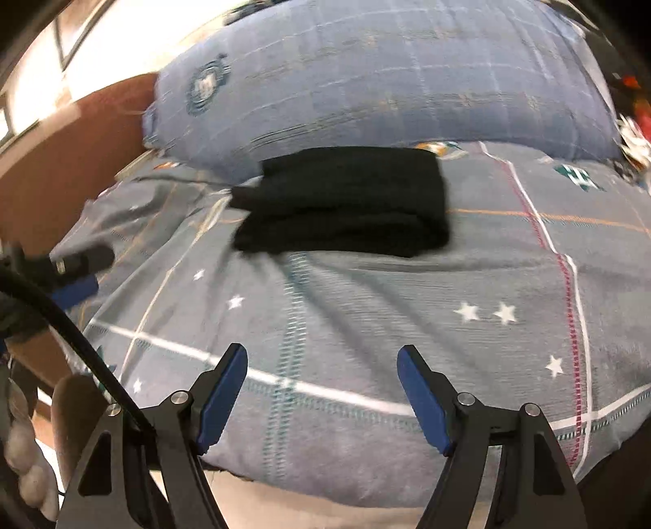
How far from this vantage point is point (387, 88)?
0.361 metres

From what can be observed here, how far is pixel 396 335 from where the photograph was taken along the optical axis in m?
0.168

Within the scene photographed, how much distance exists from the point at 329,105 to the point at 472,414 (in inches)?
20.64

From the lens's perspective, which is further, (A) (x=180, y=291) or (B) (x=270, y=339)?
(A) (x=180, y=291)

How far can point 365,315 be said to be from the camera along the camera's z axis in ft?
0.608

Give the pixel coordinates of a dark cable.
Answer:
[61,322]

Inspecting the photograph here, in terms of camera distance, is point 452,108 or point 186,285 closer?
point 186,285

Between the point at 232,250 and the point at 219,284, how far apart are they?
0.058 metres

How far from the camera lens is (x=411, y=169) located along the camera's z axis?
0.214 meters

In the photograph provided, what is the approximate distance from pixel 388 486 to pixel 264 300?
0.186m

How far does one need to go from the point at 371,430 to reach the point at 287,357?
8.4 cm

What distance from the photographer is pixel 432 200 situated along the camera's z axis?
197 mm

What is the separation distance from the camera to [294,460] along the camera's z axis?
14.3cm

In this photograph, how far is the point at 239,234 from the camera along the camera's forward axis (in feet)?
0.904

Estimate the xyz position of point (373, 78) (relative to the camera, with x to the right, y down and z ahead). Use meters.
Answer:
(0.098, -0.389, 0.358)

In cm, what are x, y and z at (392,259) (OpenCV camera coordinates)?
(6.0, -1.8, 21.0)

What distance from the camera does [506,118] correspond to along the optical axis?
0.310 meters

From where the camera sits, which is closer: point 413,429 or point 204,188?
point 413,429
